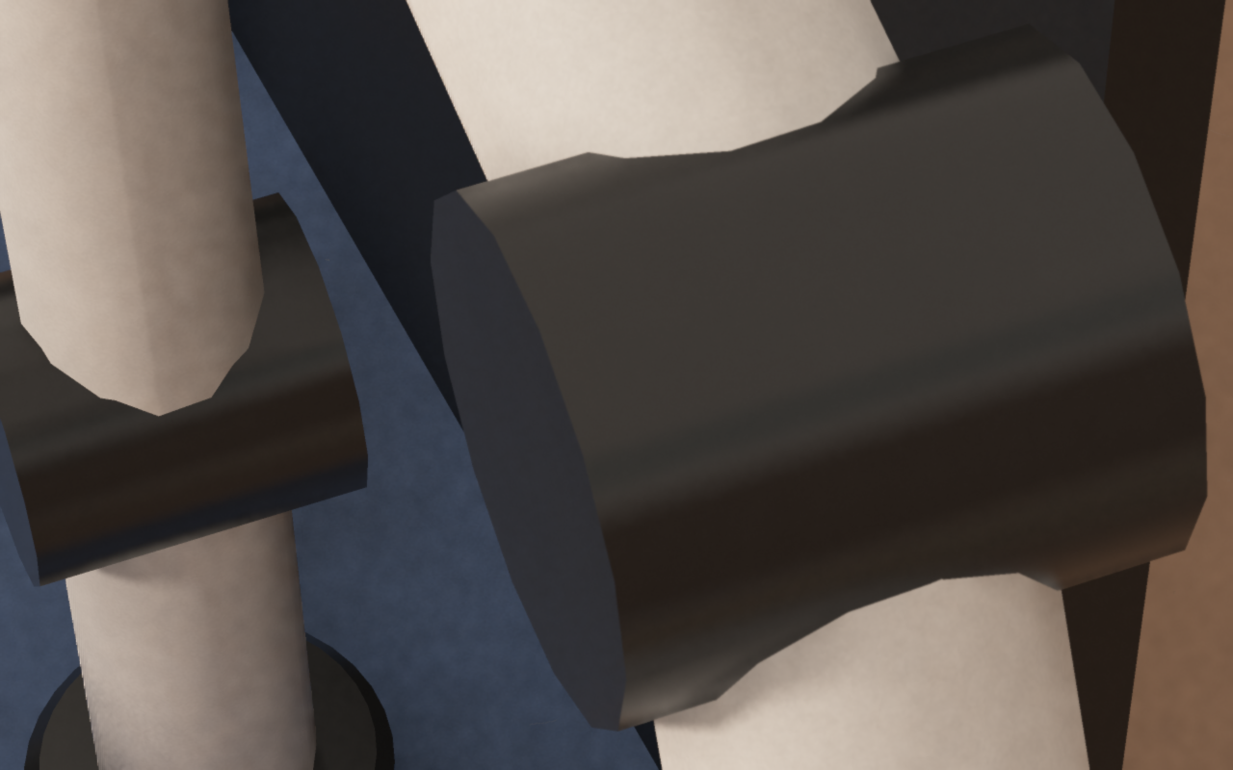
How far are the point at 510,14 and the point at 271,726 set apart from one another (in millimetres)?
515

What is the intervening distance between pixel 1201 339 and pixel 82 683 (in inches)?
44.96

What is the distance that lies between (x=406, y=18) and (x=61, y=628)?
0.586 feet

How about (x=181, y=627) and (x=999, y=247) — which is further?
(x=181, y=627)

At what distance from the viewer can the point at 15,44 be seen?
0.861 m

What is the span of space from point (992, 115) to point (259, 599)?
49.3 centimetres

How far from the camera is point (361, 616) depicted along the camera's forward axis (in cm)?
114.1

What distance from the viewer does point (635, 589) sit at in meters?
0.507

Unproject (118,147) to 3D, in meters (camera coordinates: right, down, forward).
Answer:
(-0.094, -0.045, 0.877)

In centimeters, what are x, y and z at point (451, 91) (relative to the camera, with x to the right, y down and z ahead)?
(-2.0, -3.5, 55.2)

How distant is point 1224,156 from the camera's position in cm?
222.3

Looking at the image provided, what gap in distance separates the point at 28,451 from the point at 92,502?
0.058ft

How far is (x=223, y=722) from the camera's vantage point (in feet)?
3.350

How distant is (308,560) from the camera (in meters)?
1.152

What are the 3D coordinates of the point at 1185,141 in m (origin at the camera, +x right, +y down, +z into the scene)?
(0.089, -0.038, 0.727)

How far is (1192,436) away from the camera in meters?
0.523

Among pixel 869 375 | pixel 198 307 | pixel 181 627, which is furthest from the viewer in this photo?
pixel 181 627

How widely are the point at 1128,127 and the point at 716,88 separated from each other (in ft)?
0.668

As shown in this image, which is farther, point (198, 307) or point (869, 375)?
point (198, 307)

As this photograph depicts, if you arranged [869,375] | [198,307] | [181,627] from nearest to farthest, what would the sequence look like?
[869,375], [198,307], [181,627]

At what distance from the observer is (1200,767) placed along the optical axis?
78.94 inches

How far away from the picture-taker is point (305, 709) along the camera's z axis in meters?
1.051

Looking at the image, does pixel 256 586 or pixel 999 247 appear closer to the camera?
pixel 999 247
